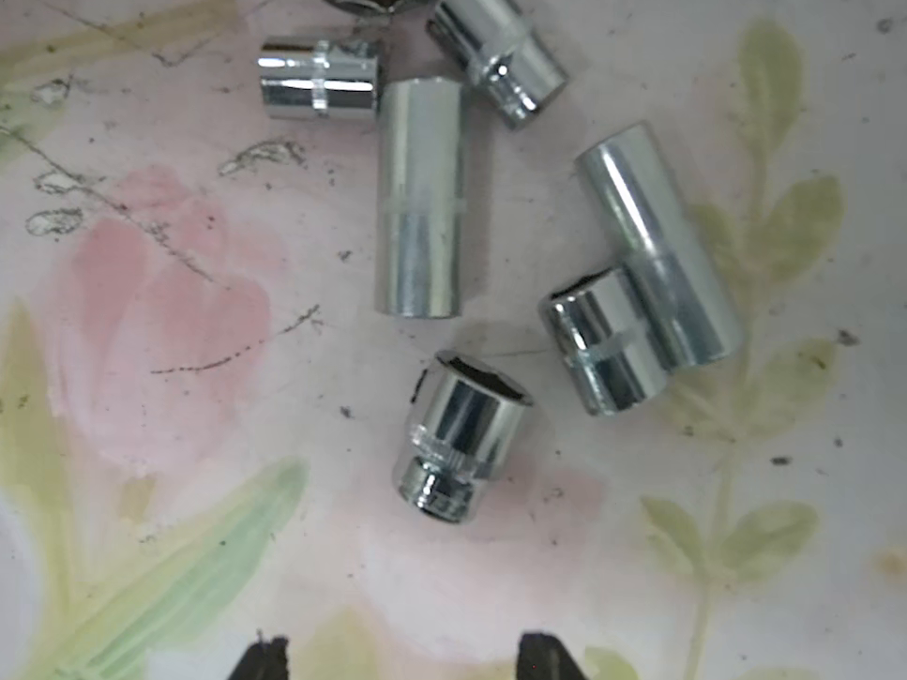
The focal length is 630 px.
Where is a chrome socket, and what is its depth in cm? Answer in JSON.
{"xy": [471, 406], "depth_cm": 13.1}
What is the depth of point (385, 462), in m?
0.156
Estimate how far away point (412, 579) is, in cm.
15.8
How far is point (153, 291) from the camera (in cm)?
15.9
